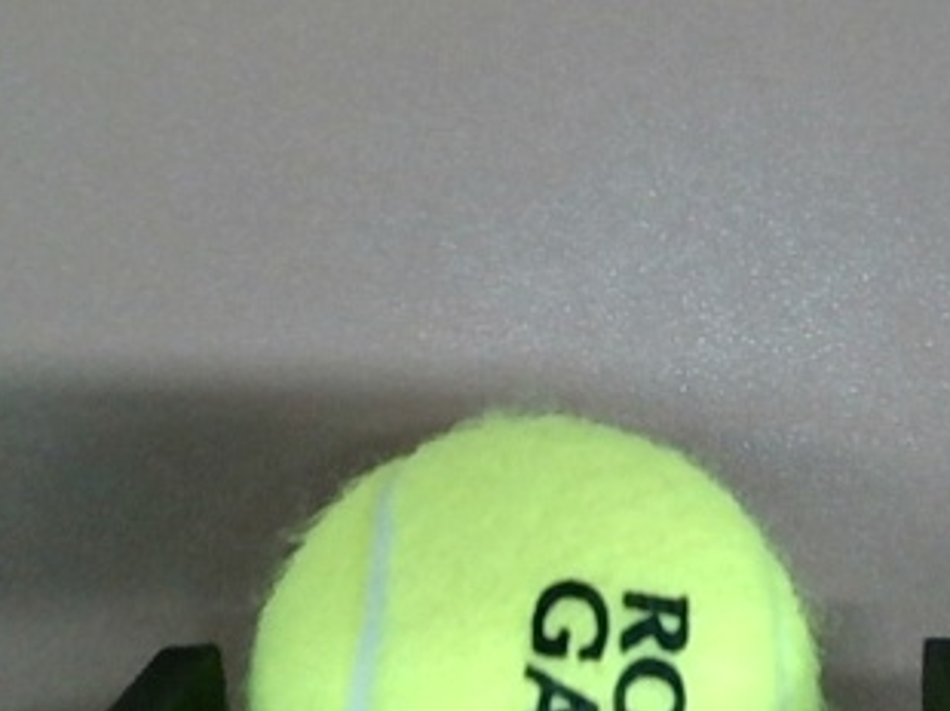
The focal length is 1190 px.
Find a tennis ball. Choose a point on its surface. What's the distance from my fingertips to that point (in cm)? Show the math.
Where the fingertips would meet: at (578, 681), depth ≈ 16.4 cm
Tennis ball: at (537, 672), depth ≈ 12.0 cm
Ahead = object depth − fingertip depth = 12.0 − 16.4 = -4.4 cm
Right of the fingertips ≈ -0.1 cm
Down from the fingertips ≈ -1.7 cm
Total distance = √(ahead² + right² + down²) = √((-4.4)² + (-0.1)² + (-1.7)²) = 4.7 cm
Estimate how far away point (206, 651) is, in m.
0.152
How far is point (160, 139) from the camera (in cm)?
17.8
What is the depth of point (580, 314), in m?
0.183
